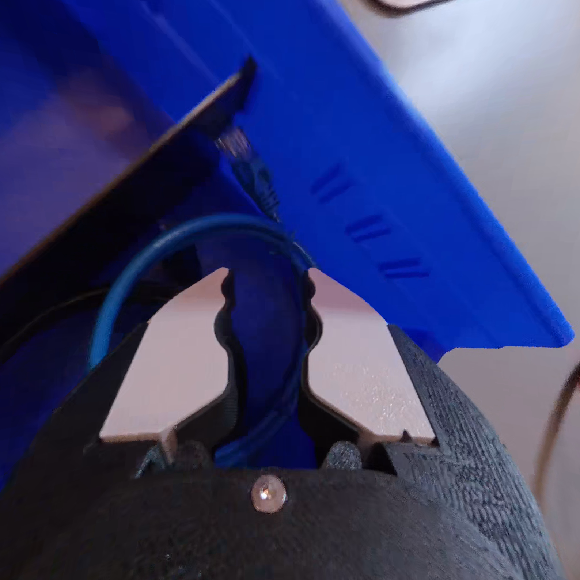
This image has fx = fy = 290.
In camera coordinates, the point at column 128, row 313 has a depth of 146 mm.
Looking through the camera, the blue bin near column 355, row 131 is about 92 mm away.
The extra depth of the point at column 565, row 359 over the point at column 83, row 111 is 119 mm.
The distance separating the black divider near column 148, row 158 and the blue bin near column 355, row 131 is roughly 64 mm.
Seen from the camera, the black divider near column 148, row 158 lies at a depth of 86 mm.
